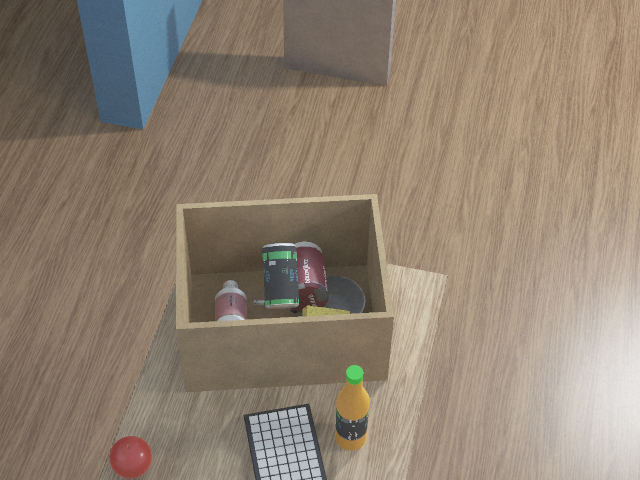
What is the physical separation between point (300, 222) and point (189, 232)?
0.742ft

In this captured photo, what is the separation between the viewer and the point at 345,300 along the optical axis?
2.432 metres

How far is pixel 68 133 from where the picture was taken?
148.47 inches

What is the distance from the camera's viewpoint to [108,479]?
2182 millimetres

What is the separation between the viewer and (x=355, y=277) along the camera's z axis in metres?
2.477

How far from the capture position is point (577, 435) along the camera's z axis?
10.169 feet

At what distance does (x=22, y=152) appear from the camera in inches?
146.35

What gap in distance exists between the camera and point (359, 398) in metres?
2.101

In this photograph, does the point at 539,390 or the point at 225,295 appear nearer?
the point at 225,295

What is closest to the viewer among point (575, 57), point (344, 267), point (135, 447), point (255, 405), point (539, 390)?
point (135, 447)

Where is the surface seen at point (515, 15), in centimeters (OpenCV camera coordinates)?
(69.5, -79.8, 415.2)

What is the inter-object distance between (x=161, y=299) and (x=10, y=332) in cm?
43.1

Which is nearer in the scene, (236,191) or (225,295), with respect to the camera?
(225,295)

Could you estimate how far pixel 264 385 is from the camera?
2303mm

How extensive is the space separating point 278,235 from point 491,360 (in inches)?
42.26

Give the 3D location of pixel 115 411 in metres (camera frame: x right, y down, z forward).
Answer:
(-0.549, 0.460, 3.132)

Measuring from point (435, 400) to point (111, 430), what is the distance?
34.30 inches
